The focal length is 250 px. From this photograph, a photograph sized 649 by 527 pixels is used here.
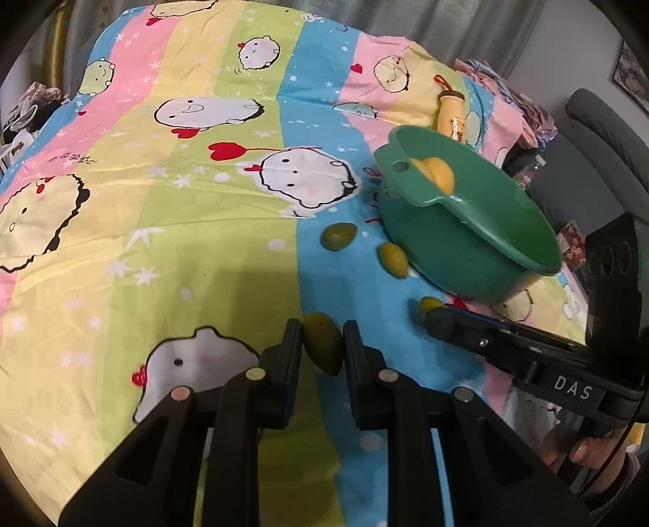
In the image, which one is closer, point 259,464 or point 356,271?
point 259,464

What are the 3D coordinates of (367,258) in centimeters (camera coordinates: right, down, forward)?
(3.2, -0.4, 18.5)

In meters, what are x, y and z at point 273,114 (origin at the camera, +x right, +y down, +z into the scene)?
(-0.077, -0.219, 0.311)

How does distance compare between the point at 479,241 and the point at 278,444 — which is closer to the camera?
the point at 278,444

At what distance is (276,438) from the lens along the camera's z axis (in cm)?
9.5

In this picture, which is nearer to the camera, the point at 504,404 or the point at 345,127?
the point at 504,404

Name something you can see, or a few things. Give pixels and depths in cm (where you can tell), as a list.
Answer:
- grey chair (600, 134)
- small green olive-shaped fruit (323, 349): 11.1 cm
- red strap (442, 82): 42.3 cm
- green bowl (467, 260): 14.2 cm
- colourful cartoon bedsheet (162, 203): 15.9 cm

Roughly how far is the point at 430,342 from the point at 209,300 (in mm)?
143

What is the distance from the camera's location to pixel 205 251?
14.8cm

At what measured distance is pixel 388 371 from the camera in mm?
79

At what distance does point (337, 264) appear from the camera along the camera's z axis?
0.570 ft

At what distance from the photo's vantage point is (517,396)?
135mm

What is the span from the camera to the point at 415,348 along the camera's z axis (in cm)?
14.8

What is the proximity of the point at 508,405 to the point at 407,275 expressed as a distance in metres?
0.139

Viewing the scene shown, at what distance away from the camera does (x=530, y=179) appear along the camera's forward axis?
55.7 cm

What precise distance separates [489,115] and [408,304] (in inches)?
27.91

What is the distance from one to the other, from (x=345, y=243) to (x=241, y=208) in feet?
0.274

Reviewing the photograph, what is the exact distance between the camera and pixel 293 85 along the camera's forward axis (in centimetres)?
38.5
